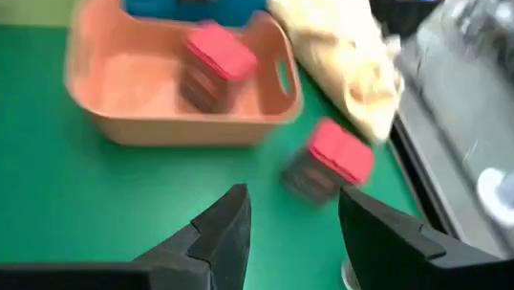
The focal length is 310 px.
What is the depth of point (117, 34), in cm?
33.1
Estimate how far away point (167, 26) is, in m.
0.340
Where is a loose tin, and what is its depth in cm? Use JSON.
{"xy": [341, 157], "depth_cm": 29.5}
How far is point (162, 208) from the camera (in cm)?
30.0
